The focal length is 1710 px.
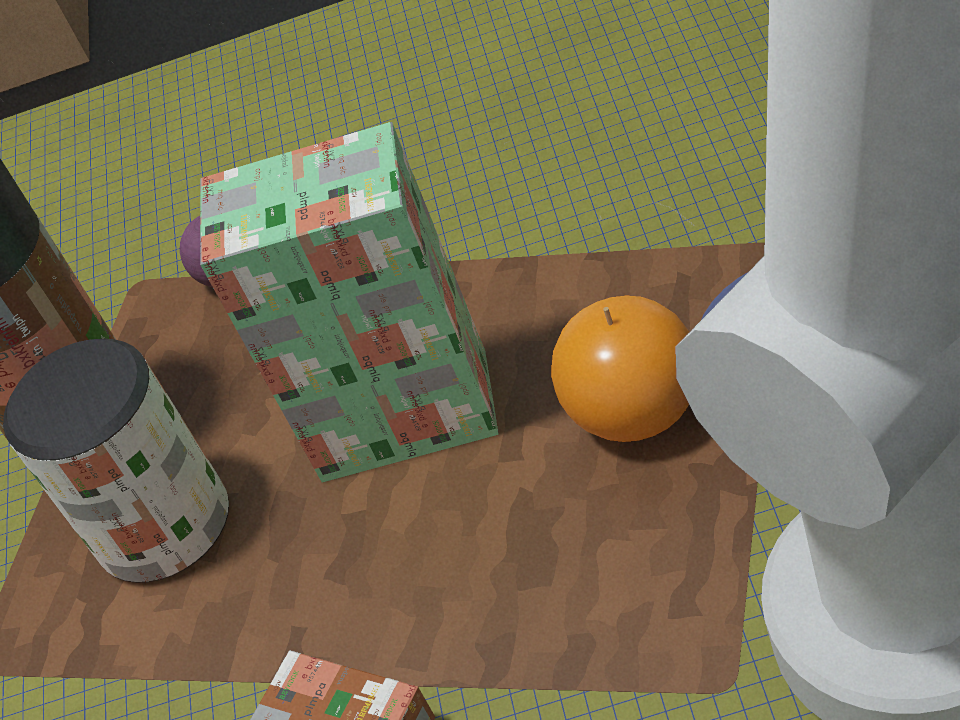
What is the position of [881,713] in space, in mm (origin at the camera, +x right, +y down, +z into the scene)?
(158, 139, 675)

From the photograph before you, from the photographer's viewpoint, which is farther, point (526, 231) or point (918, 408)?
point (526, 231)

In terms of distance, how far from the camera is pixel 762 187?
0.931 m

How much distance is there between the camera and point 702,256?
908 millimetres

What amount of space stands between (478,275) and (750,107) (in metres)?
0.186

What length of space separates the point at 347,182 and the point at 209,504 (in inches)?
7.49

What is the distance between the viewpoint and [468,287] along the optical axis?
37.07 inches

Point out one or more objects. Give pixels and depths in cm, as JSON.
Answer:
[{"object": "box", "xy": [347, 302], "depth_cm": 78.6}]

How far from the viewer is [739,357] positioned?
1.848 feet

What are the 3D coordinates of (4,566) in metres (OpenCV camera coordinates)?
(-0.250, 0.108, 0.898)

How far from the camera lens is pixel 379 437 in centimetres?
85.5

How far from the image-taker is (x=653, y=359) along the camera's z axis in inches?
31.24

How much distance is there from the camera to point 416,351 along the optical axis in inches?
32.06

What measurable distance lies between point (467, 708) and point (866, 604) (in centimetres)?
19.4

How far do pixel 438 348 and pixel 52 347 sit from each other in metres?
0.194

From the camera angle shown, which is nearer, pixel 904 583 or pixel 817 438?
pixel 817 438

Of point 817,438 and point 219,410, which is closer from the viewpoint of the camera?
point 817,438

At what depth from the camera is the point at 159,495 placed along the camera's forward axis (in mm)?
822
